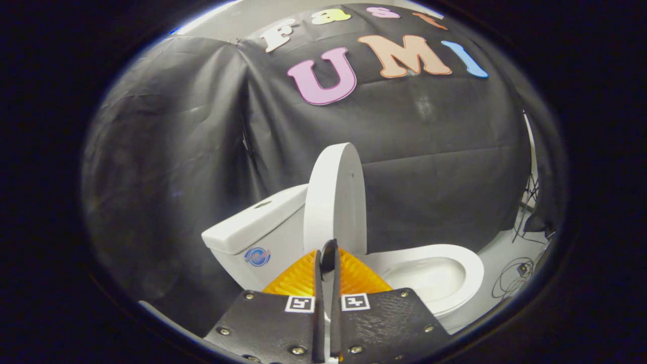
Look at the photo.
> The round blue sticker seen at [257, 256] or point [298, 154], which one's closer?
the round blue sticker seen at [257, 256]
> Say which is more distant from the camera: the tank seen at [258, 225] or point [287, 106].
point [287, 106]
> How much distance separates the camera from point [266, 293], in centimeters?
6.7 cm
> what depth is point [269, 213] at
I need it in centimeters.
27.4 cm
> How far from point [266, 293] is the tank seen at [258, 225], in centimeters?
19.1 cm
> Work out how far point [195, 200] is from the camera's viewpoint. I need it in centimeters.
40.4 cm
